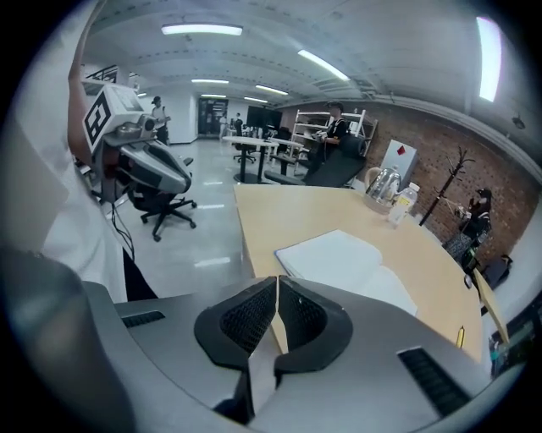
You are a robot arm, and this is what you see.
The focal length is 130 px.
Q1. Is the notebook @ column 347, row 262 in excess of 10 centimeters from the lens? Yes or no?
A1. yes

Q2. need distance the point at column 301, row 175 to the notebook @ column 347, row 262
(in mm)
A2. 3341

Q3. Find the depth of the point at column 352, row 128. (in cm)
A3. 257.5

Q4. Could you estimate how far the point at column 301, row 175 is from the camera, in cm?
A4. 332.8

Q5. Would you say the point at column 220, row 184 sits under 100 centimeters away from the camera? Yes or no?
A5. no

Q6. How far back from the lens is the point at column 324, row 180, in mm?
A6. 925

